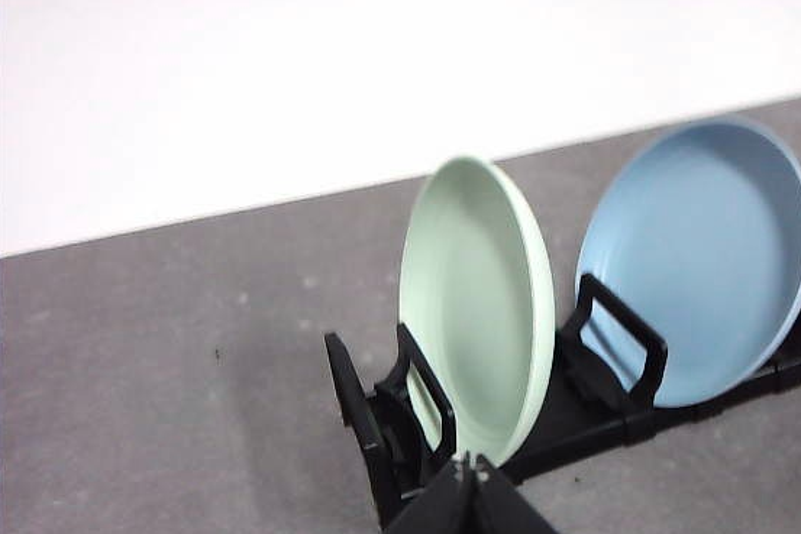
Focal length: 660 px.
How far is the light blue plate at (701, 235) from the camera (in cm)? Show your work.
Real size ≈ 17.9 cm
Edge pixels: (646, 150), (769, 355)
Size in pixels = √((769 − 646)² + (355 − 150)²) = 239 px
Depth = focal length × real size / size in pixels = 660 × 17.9 / 239 = 49.4 cm
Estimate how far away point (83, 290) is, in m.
0.656
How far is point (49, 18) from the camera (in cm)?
61.9
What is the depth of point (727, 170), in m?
0.485
